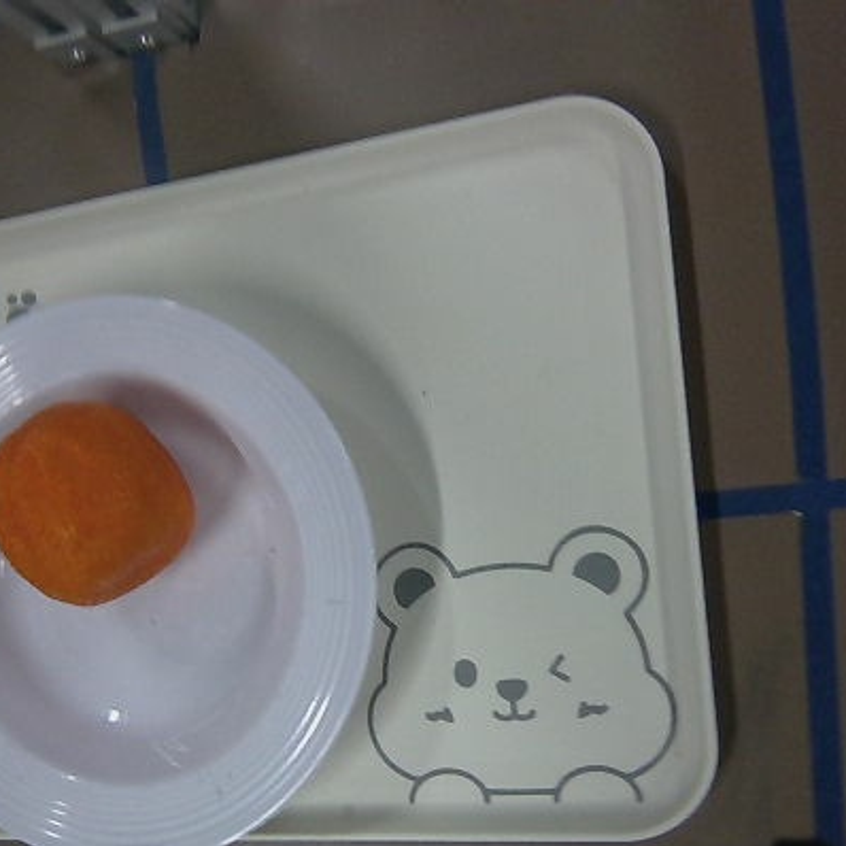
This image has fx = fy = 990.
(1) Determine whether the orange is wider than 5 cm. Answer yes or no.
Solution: Yes
